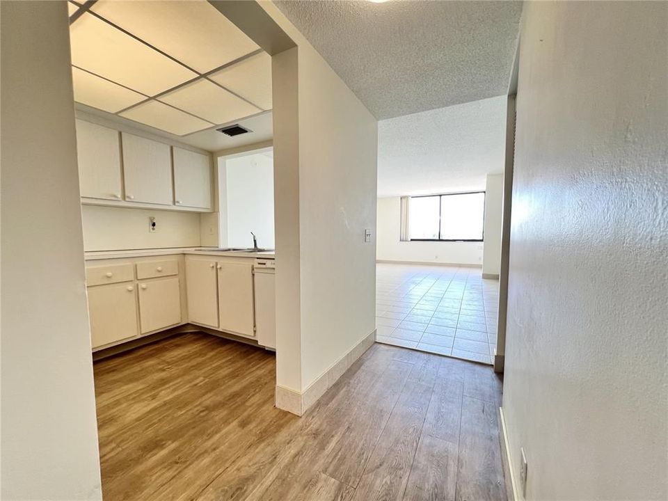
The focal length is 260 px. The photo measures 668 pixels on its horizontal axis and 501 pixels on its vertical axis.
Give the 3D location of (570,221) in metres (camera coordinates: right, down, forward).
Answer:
(0.53, -0.06, 0.58)

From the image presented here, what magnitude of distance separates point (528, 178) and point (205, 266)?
2.70 metres

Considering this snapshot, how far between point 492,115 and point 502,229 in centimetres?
145

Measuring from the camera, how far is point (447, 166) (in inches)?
195

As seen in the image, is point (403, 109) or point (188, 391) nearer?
point (188, 391)

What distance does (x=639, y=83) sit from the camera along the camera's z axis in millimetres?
359

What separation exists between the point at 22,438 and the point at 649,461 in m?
0.88

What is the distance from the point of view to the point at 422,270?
24.5ft

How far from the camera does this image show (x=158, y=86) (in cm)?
189

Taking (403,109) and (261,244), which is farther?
(261,244)

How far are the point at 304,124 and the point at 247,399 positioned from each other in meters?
1.76

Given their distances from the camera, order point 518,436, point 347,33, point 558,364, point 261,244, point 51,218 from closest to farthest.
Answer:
point 51,218
point 558,364
point 518,436
point 347,33
point 261,244

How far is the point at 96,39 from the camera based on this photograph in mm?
1432

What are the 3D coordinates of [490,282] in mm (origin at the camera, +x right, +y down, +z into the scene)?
(3361, 696, 5633)

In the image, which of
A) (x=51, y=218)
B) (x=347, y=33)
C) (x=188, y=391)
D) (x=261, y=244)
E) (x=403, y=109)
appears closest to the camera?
(x=51, y=218)

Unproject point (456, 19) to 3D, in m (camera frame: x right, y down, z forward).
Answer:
(0.62, -1.18, 1.34)

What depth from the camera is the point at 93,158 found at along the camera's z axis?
235 centimetres

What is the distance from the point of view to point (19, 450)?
0.41m

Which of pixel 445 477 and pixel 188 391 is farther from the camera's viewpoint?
pixel 188 391

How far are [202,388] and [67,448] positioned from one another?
158 centimetres

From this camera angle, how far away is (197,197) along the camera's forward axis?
3.19 metres

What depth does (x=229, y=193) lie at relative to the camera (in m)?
3.63

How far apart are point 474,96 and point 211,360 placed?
310 cm
